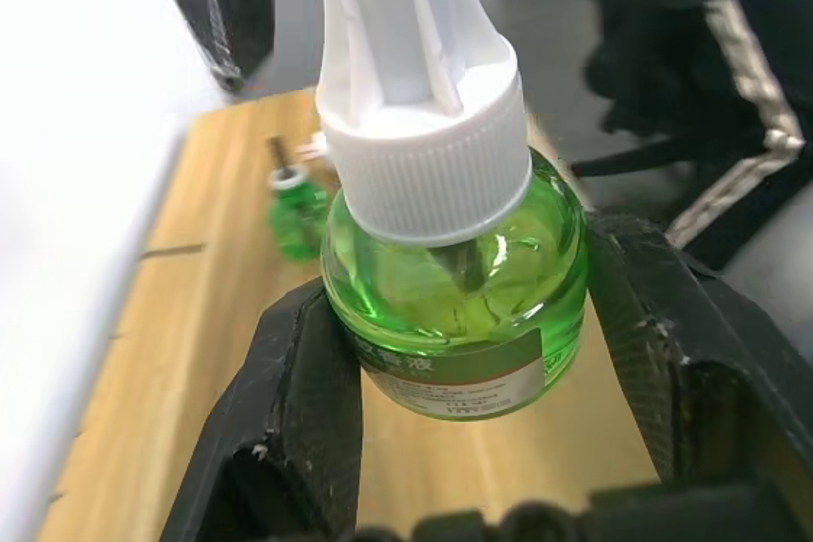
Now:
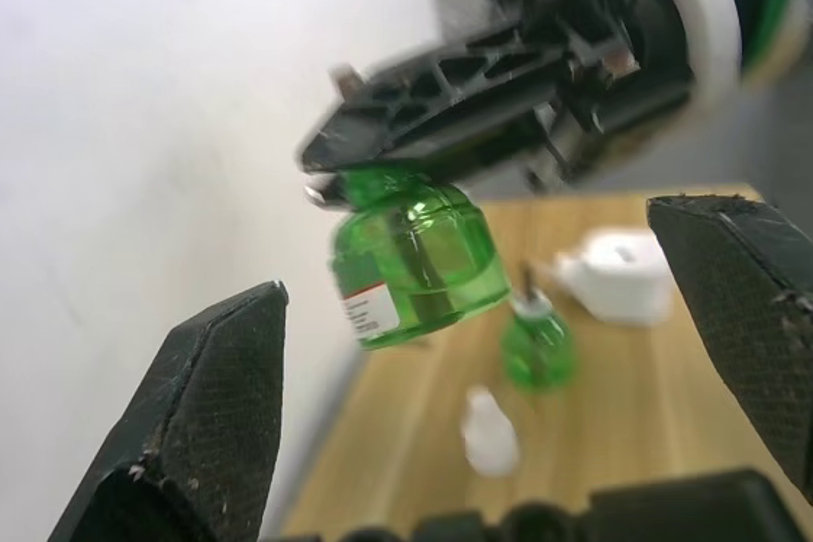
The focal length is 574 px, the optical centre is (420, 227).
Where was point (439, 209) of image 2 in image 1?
moved
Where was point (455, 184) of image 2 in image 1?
moved
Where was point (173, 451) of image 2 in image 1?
on the gripper
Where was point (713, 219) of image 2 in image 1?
on the gripper
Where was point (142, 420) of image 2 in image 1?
on the gripper
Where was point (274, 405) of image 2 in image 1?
on the gripper
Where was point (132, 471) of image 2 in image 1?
on the gripper
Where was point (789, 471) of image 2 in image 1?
on the gripper
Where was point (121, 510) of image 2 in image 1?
on the gripper
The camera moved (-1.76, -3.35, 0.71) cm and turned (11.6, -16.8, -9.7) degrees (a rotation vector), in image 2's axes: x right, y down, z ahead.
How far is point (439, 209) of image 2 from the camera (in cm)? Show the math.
Same point in image 1: it moved, so can't triangulate
Depth by eye: about 13.7 cm
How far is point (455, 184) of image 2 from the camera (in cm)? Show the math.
Same point in image 1: it moved, so can't triangulate
Depth by eye: about 15.1 cm
